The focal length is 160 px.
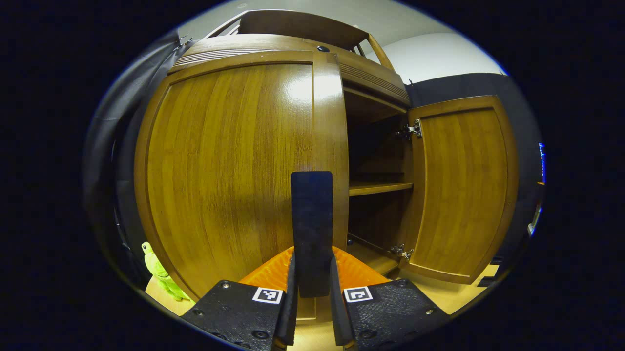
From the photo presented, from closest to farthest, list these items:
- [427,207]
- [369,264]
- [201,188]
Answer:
[201,188] → [427,207] → [369,264]

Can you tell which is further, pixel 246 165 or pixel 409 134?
pixel 409 134

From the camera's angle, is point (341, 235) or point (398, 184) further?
point (398, 184)

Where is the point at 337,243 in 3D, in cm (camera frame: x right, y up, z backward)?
(2.7, -8.0, -15.3)

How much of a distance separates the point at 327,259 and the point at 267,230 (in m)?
0.07

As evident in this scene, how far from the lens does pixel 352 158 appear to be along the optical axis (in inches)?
23.48

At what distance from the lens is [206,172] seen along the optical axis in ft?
0.42

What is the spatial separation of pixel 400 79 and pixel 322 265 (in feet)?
1.78

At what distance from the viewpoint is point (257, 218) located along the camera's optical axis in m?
0.14

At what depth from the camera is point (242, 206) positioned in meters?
0.14

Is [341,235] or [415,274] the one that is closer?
[341,235]

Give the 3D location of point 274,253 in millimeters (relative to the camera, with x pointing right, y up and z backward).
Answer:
(-39, -88, -142)

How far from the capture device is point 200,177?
0.13 metres

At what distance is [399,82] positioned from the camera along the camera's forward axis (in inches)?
12.55

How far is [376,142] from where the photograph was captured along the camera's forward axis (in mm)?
470

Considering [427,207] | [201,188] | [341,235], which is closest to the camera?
[201,188]

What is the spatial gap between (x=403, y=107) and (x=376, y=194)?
1.049 feet

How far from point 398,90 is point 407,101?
0.145 feet

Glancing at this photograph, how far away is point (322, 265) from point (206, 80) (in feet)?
0.89

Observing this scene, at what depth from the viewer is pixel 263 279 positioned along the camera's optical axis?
0.256ft

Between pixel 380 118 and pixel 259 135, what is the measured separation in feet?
1.36

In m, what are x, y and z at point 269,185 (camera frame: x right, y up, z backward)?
(-0.041, -0.007, -0.148)

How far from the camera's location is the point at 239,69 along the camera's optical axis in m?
0.14
